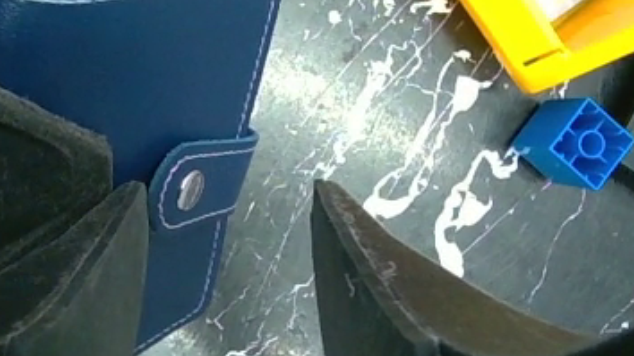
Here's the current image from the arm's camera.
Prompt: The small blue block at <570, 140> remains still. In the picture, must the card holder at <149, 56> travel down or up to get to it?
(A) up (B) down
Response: (B)

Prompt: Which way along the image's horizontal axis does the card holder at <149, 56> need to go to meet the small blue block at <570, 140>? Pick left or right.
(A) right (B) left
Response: (A)

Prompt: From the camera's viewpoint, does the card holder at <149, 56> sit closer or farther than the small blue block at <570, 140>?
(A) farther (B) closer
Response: (B)

